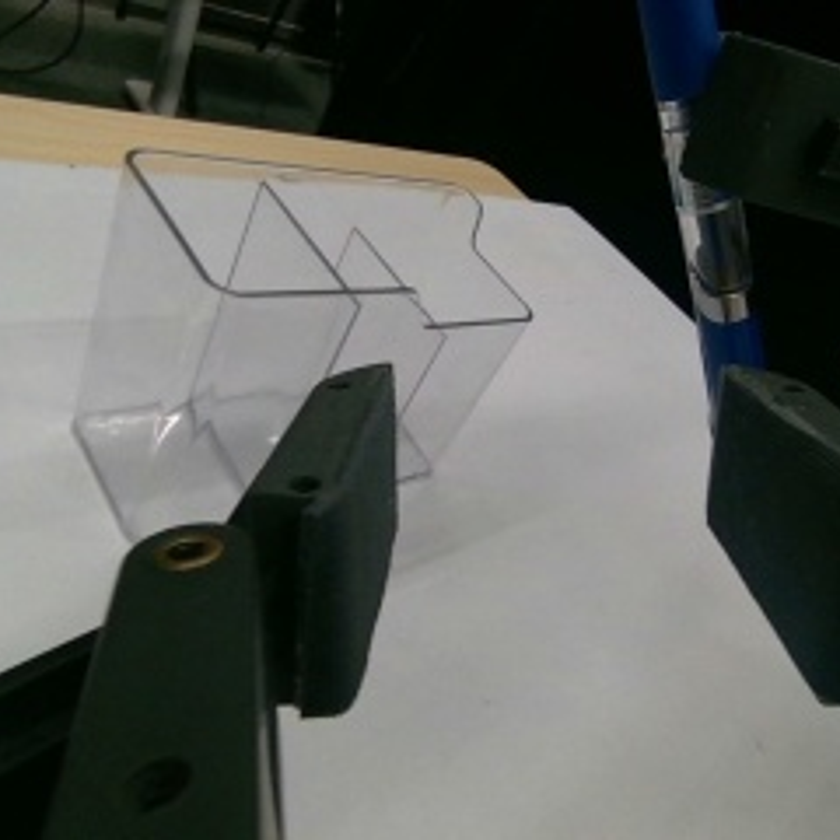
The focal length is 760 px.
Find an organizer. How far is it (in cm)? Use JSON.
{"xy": [288, 271], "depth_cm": 22.9}
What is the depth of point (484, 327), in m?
0.26
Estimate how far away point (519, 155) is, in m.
1.18
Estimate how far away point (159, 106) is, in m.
1.68
